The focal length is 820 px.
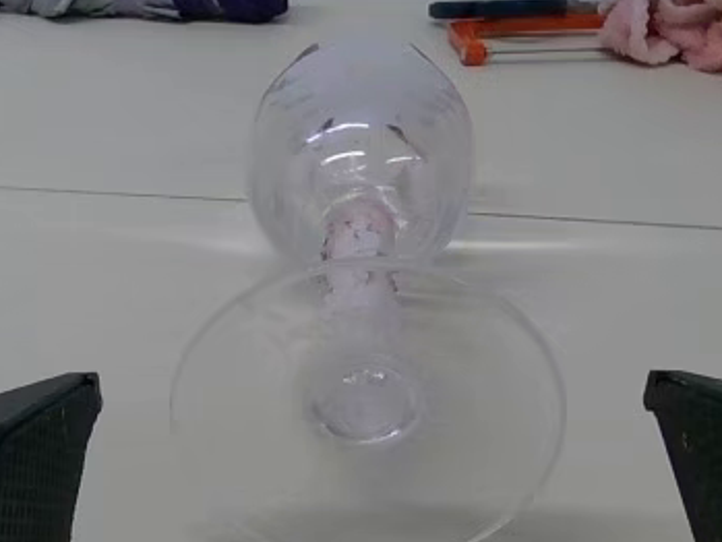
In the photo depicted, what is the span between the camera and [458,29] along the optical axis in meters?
0.544

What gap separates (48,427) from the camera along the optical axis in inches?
3.17

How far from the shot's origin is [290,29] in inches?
21.93

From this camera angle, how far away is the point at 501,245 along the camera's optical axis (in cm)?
29.7

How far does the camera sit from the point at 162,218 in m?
0.298

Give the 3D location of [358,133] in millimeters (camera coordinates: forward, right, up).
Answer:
(238, -1, 39)

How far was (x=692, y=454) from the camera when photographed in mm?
96

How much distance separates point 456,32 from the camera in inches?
21.28

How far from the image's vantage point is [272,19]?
0.578 m

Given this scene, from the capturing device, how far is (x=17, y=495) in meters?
0.072

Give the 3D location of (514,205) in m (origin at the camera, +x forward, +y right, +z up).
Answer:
(0.329, 0.059, 0.025)
